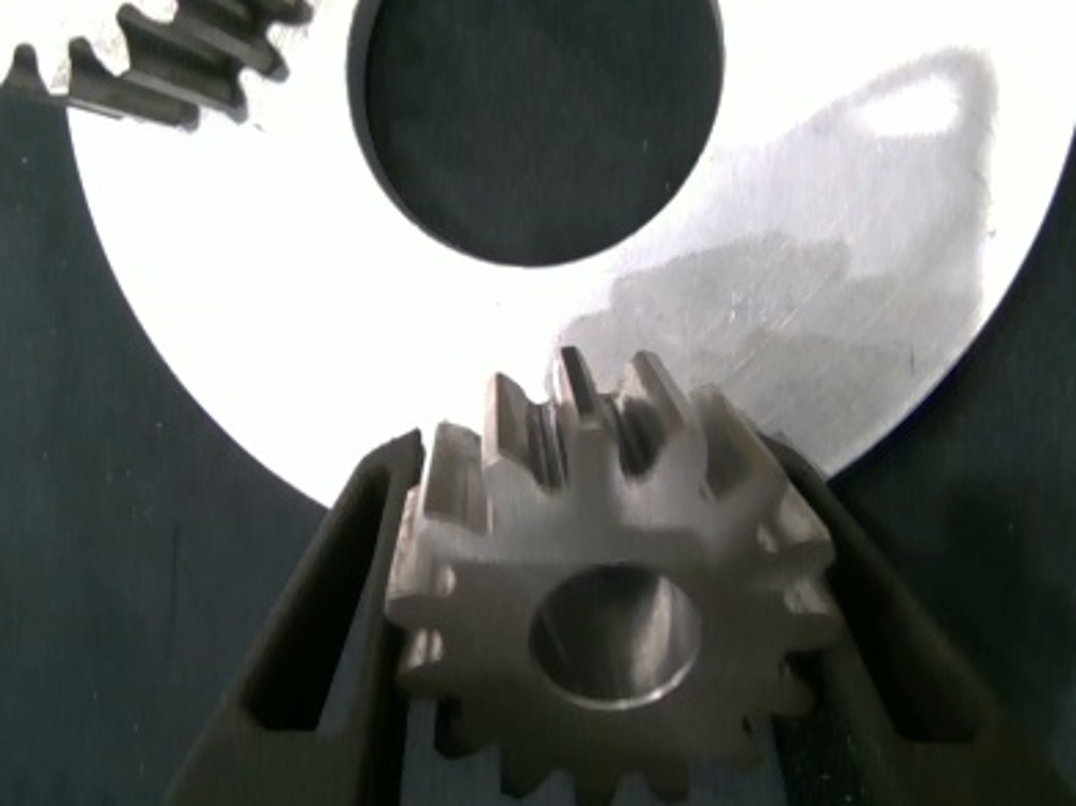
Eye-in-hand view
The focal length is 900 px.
Viewed from the camera, which direction does the silver disc move if it trades places with the gear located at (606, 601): left or right?
(A) right
(B) left
-> (B)
Which direction, right or left, would you tug the silver disc to get it nearer the middle of the image?
(A) right
(B) left
-> (B)
Which has less clearance from the photo's top edge, the gear or the silver disc?
(A) the silver disc
(B) the gear
-> (A)
